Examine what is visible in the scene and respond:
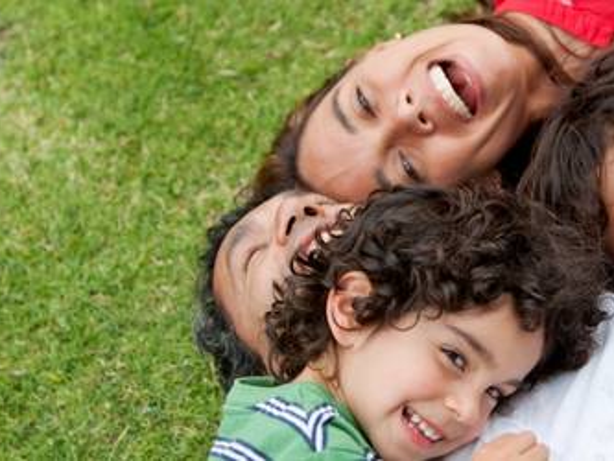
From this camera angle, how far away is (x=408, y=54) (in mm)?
3075

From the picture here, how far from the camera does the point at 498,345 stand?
2.47m

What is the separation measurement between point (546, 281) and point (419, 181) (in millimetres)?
543

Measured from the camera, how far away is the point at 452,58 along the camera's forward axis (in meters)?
3.01

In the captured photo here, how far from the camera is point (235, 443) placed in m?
2.49

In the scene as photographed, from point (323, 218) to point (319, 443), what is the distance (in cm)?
58

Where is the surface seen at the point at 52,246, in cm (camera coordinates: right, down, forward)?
(-64, 4, 371)

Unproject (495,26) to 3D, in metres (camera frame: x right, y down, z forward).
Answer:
(0.41, -0.44, 3.16)

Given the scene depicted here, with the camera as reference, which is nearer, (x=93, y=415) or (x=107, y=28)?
(x=93, y=415)

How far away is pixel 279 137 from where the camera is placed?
3.41 meters

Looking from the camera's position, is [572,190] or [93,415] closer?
[572,190]

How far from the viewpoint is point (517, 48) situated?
3.10 m

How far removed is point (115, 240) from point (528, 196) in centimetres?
125

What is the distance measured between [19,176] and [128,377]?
0.78 meters

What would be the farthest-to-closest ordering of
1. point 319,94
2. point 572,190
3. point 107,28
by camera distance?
point 107,28 > point 319,94 > point 572,190

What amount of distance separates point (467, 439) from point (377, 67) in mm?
905

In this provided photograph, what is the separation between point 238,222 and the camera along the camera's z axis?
3.09m

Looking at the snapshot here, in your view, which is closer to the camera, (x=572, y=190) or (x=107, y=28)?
(x=572, y=190)

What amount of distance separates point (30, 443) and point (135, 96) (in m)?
1.11

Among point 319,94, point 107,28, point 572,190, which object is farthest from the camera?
point 107,28

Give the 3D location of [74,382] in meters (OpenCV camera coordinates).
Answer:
(-0.54, 0.35, 3.42)

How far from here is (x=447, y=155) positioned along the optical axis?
3.00 metres

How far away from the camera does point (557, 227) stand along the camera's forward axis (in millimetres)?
2649
